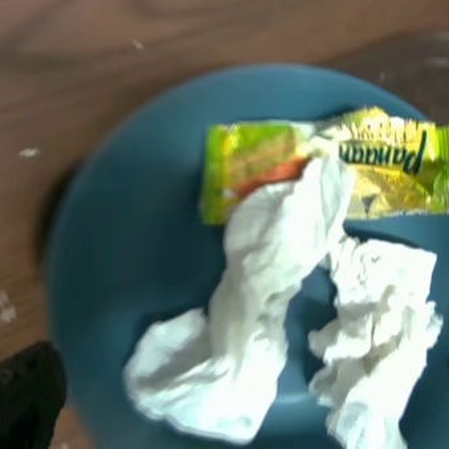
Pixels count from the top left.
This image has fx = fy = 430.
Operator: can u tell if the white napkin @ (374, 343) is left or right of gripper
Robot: right
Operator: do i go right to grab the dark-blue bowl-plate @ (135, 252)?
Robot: nope
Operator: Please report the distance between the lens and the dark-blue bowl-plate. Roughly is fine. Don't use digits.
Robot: twenty-two centimetres
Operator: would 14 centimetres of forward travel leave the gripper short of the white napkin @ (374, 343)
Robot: nope
